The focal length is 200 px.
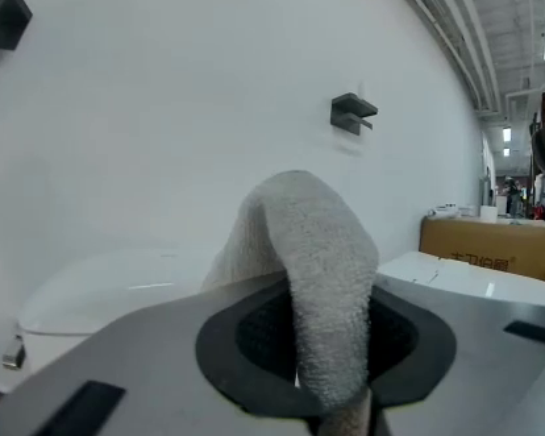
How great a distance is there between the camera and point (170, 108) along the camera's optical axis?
0.448m

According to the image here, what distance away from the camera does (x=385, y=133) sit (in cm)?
83.4

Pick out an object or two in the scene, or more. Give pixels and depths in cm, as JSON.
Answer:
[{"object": "cardboard box", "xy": [490, 240], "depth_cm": 72.5}, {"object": "cloth", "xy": [321, 285], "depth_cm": 7.2}]

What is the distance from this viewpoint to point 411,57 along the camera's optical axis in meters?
0.908

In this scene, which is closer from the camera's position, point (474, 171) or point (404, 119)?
point (404, 119)

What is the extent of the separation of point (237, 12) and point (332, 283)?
30.54 inches

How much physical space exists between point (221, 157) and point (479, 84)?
394.0 cm

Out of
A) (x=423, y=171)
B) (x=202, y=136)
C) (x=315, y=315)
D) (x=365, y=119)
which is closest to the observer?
(x=315, y=315)

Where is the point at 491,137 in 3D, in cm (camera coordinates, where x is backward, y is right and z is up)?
(-283.0, 552.6, 177.3)

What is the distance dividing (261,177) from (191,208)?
0.215 m

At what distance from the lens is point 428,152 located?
1.119 meters

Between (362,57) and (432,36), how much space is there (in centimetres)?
174.1

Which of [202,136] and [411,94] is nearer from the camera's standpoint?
[202,136]

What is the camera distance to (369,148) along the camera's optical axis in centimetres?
79.1

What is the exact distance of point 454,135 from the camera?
1.466 m

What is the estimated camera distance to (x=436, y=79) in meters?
1.152

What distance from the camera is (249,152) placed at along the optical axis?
561 millimetres

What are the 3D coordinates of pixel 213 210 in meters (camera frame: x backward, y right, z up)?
(-0.549, -0.159, 0.019)
